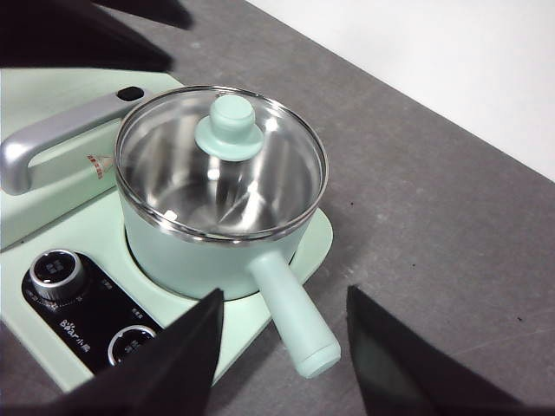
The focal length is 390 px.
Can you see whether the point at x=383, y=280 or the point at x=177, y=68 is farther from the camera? The point at x=177, y=68.
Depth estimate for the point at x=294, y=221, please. 0.263 m.
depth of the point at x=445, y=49 0.607 m.
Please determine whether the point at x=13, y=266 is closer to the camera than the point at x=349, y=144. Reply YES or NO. YES.
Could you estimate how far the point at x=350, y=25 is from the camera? 0.679 m.
